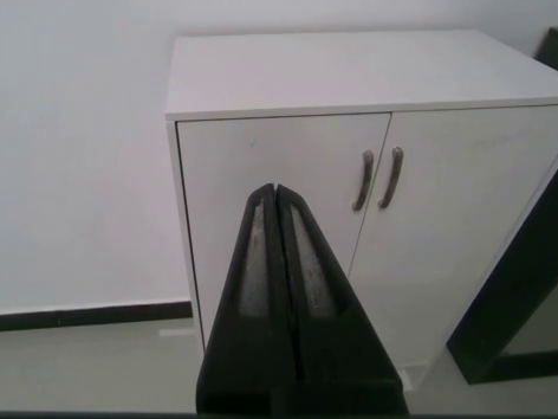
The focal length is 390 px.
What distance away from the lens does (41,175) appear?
745mm

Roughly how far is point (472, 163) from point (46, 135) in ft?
2.34

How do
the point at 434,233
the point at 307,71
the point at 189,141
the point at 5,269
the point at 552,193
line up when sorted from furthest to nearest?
the point at 5,269, the point at 552,193, the point at 434,233, the point at 307,71, the point at 189,141

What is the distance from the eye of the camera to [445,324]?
2.636 ft

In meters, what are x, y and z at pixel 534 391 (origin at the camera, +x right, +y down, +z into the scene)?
(0.670, 0.478, 1.076)

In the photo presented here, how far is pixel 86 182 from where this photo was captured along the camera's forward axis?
772 mm

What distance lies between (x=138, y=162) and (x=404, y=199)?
50.7 centimetres

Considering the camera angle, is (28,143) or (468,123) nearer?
(468,123)

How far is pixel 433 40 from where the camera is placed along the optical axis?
2.135ft

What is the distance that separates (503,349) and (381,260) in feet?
1.55

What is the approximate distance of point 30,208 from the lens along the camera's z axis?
0.79 meters

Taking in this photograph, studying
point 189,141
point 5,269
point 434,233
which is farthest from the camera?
point 5,269

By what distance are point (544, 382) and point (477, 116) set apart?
950 mm

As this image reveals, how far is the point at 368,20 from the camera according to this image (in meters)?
0.68

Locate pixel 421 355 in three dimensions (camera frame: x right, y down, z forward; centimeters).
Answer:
(31.3, 32.4, 88.5)

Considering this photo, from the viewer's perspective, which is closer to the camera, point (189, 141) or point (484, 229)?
point (189, 141)

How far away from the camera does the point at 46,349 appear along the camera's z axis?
98.9cm

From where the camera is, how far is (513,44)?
0.76 meters

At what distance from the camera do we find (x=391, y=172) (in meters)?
0.52

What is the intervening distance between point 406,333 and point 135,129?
670mm

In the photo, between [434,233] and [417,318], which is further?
[417,318]

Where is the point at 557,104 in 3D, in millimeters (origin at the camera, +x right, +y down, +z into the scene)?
(336, -127, 504)

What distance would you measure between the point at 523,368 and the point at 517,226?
2.042 feet
